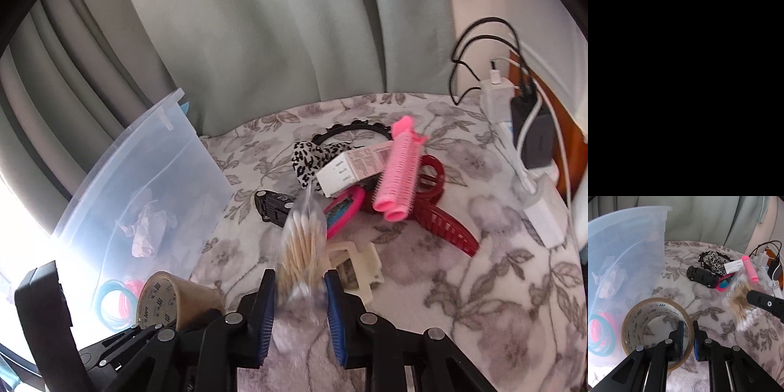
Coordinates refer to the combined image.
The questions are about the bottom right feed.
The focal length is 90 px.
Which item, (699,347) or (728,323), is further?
(728,323)

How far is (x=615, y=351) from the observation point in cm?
10.7

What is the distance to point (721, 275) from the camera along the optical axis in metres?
0.22

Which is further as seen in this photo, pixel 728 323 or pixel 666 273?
pixel 666 273

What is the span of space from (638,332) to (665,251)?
290 mm

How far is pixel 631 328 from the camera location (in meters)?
0.10

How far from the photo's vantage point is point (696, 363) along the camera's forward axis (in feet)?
0.36

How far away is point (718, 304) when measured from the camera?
17.9 cm

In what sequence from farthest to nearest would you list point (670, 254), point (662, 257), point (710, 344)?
point (670, 254) → point (662, 257) → point (710, 344)

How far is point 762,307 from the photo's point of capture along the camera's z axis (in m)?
0.08

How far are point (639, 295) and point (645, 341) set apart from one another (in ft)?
0.31

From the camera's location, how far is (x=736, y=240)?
315 mm

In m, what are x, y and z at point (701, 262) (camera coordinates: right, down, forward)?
(0.046, -0.094, 0.261)

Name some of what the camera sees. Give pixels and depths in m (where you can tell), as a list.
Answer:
- clear container (616, 246)
- stiff tape roll (657, 328): 0.143 m

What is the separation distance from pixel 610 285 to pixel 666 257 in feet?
0.63

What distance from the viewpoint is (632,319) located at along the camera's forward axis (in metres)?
0.11

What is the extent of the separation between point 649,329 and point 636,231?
0.15 metres

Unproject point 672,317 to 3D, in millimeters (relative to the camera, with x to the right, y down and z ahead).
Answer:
(-23, 40, 159)
